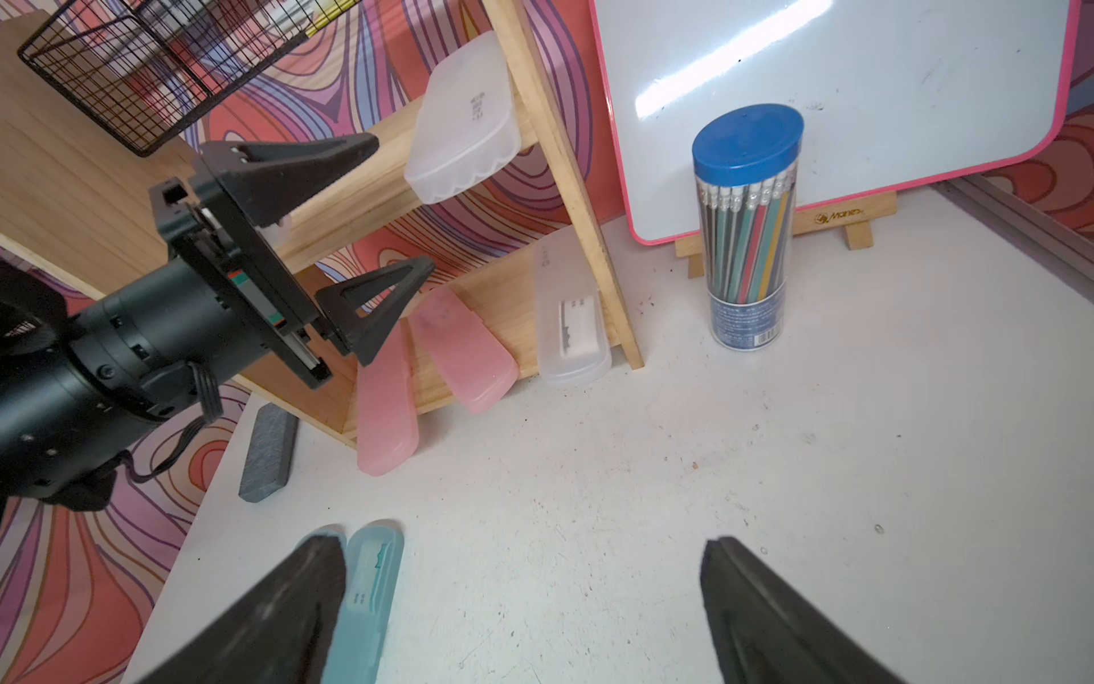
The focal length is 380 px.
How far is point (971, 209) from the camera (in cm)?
37.7
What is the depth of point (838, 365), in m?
0.35
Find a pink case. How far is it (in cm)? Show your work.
Position in the image: (476, 366)
Edge pixels: (437, 369), (485, 327)
Size in pixels = √((485 − 437)² + (369 − 327)²) = 64 px
Actual size ≈ 7.5 cm
Depth = focal length × actual size ÷ size in pixels = 380 × 7.5 ÷ 64 = 44.5 cm
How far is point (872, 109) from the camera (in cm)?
35.2
